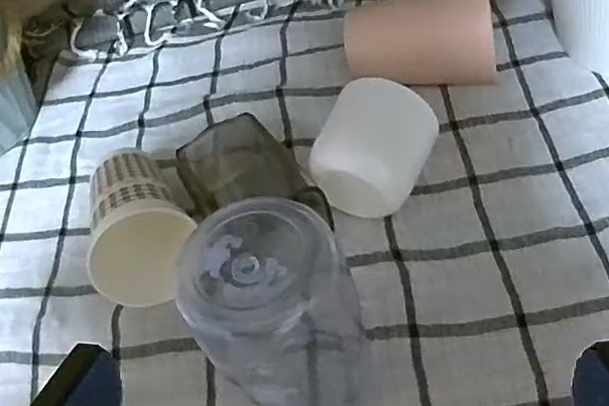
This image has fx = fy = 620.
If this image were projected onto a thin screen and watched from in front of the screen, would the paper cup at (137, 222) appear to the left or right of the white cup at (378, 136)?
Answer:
Left.
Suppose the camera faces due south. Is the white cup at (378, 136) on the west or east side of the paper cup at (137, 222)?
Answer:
West.
